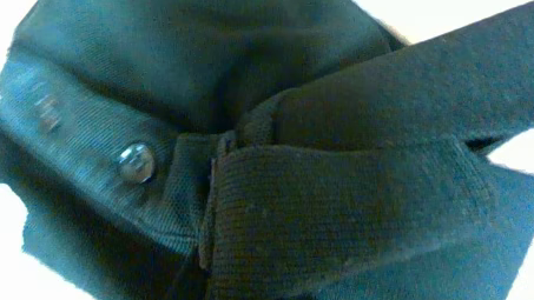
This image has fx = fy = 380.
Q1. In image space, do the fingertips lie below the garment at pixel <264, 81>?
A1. Yes.

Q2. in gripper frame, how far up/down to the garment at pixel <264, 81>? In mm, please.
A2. The up/down move of the end effector in its own frame that lines it up with the garment at pixel <264, 81> is 20 mm up.

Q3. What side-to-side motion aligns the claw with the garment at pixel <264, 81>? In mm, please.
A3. I need to move sideways to line up with the garment at pixel <264, 81>, and the move is 17 mm to the right.

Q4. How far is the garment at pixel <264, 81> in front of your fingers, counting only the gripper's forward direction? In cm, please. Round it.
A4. In the pointing direction, the distance still to close between the jaws and the garment at pixel <264, 81> is 8 cm.

